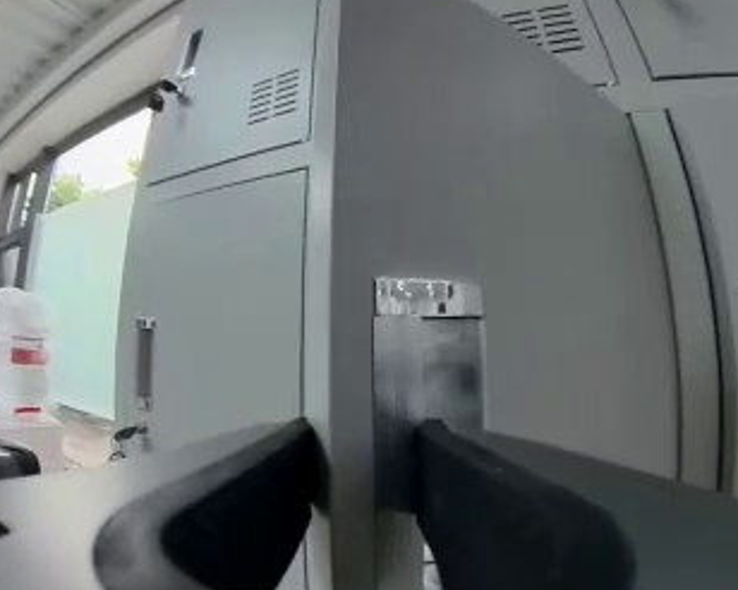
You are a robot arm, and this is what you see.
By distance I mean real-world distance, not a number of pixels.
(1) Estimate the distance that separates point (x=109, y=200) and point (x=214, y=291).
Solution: 200.0 cm
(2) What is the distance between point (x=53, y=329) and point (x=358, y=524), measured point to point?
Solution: 164.3 cm
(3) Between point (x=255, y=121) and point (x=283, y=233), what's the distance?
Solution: 15.0 cm
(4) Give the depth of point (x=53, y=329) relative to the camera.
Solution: 117.5 cm
